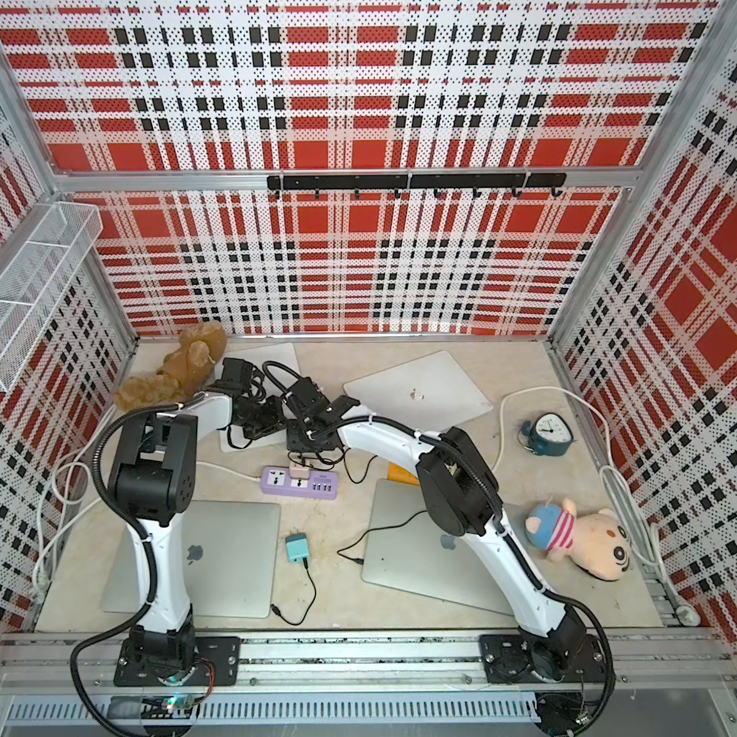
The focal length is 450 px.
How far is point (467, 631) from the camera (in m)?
0.794
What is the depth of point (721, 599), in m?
0.771
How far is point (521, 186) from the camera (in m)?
0.905
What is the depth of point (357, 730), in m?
0.700
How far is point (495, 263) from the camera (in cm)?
110.9
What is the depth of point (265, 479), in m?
0.944
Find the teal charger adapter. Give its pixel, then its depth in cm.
(298, 549), 85.3 cm
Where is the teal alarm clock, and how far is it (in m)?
(549, 433), 0.986 m
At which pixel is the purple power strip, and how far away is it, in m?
(276, 479), 0.936 m
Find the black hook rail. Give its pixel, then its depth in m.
(381, 180), 0.890 m
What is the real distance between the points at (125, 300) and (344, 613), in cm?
92.0
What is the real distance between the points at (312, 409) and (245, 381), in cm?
16.2
